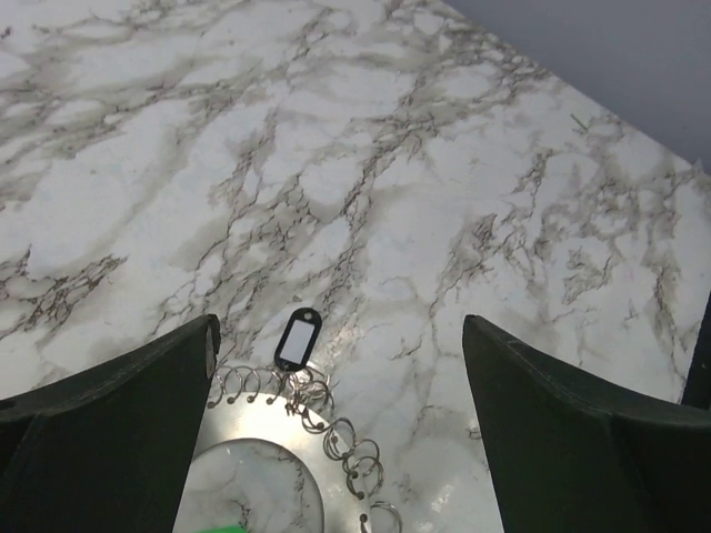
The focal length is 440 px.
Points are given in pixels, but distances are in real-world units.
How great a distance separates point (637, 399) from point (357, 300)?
244 mm

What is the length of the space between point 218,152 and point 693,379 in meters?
0.44

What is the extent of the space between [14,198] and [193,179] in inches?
4.62

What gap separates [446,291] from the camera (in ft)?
1.12

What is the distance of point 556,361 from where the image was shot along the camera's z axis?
4.01 inches

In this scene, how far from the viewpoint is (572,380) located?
0.09 meters

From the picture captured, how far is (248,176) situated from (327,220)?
75 millimetres

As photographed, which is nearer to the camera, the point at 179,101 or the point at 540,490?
the point at 540,490

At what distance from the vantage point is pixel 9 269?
26.8cm

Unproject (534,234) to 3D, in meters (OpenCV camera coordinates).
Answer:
(0.163, -0.034, 0.401)

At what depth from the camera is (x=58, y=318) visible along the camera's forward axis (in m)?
0.26

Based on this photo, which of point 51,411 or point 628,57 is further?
point 628,57

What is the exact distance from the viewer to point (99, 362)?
0.25 meters

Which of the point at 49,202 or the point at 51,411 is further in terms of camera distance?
the point at 49,202

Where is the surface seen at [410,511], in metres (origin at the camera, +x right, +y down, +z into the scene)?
(0.030, 0.140, 0.252)

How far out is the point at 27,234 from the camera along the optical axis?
0.28 m

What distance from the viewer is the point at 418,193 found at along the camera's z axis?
1.286 ft

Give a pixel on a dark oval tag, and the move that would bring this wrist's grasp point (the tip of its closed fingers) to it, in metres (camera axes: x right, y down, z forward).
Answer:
(298, 339), offset (-0.034, 0.026, 0.142)
